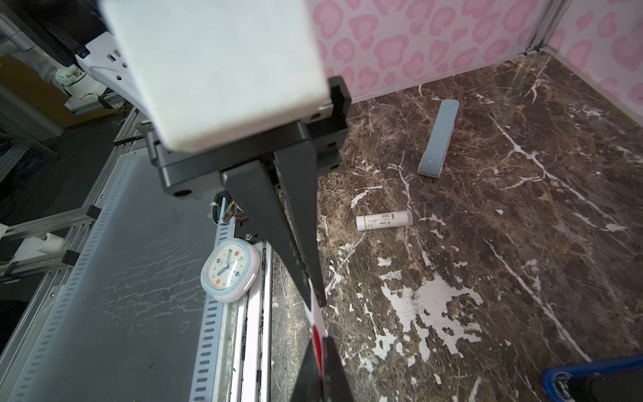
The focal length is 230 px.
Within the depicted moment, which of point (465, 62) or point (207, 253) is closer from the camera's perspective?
point (207, 253)

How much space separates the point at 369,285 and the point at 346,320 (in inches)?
2.50

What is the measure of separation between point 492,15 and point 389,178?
1.582 feet

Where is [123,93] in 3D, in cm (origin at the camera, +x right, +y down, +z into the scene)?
(-25.2, -13.0, 28.9)

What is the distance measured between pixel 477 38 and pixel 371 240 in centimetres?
59.3

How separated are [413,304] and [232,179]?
1.125ft

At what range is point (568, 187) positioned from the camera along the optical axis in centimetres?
37.9

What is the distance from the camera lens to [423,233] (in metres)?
0.395

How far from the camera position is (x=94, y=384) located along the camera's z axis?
0.394 metres

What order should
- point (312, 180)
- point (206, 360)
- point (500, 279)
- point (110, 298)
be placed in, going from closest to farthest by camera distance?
point (312, 180) < point (500, 279) < point (206, 360) < point (110, 298)

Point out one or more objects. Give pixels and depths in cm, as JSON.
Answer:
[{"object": "white glue stick", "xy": [384, 219], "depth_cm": 39.9}]

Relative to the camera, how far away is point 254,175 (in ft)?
0.338

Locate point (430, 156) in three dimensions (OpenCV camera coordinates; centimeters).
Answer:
(20.3, -7.8, 41.5)

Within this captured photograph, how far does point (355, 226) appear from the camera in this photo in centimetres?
43.1

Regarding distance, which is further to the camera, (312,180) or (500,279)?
(500,279)

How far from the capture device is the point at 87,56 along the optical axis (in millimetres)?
270

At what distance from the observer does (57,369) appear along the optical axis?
1.388 ft

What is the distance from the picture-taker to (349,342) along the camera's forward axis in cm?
34.0
